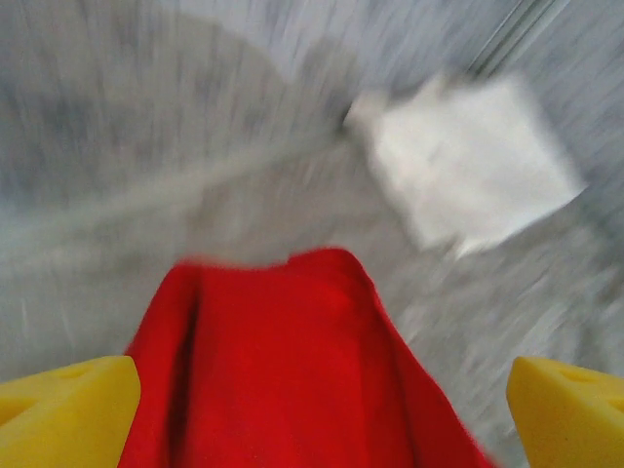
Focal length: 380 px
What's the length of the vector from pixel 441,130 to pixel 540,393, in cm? 47.9 cm
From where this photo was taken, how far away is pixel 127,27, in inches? 9.9 in
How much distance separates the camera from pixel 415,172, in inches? 18.9 in
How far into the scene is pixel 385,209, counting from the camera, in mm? 465 mm
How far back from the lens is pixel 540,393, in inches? 3.2 in
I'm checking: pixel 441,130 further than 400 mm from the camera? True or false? true
